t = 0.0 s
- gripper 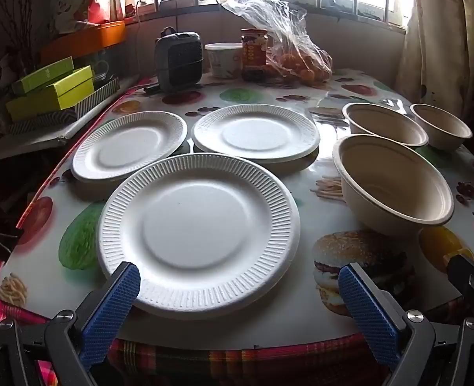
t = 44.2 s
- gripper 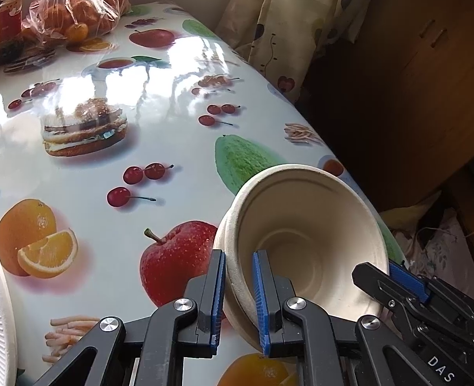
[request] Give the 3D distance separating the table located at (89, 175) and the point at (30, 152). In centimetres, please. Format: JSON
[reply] {"answer_cm": 7.6}
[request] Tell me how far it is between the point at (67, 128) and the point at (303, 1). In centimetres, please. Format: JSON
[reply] {"answer_cm": 52.9}
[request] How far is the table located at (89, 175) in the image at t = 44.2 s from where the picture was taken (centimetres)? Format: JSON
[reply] {"answer_cm": 18.6}
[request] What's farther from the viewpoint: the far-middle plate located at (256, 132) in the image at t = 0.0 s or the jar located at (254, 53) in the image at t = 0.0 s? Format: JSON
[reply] {"answer": "jar"}
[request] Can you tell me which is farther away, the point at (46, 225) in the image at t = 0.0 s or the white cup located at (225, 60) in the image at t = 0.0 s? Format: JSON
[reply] {"answer": "white cup located at (225, 60) in the image at t = 0.0 s"}
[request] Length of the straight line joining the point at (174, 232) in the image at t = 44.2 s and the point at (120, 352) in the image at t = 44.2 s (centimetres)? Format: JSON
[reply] {"answer_cm": 13.4}
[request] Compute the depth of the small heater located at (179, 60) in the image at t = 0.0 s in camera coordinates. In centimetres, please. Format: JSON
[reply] {"answer_cm": 46.8}
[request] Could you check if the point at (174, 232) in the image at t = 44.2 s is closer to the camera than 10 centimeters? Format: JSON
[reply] {"answer": false}
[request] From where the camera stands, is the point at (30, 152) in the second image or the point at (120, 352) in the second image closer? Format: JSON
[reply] {"answer": "point at (120, 352) in the second image"}
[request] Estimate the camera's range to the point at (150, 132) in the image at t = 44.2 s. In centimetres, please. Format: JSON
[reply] {"answer_cm": 23.6}
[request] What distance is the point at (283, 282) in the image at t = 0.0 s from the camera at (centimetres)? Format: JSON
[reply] {"answer_cm": 16.8}
